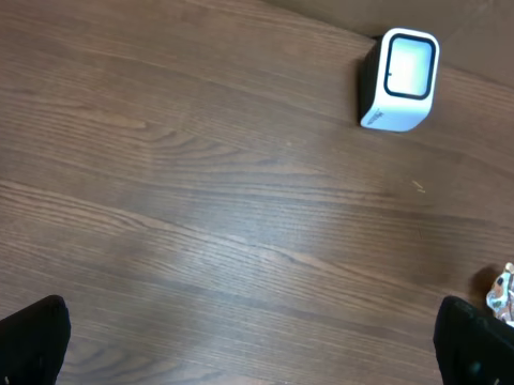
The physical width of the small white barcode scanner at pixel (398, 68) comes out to 107 millimeters.
